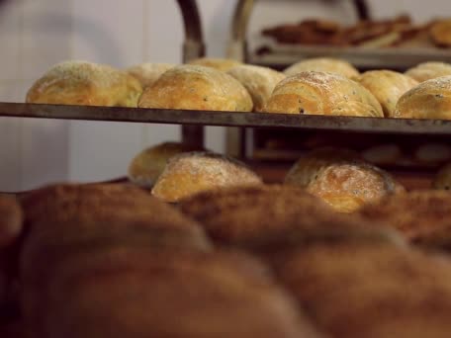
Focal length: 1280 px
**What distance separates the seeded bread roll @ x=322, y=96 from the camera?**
Approximately 1601 millimeters.

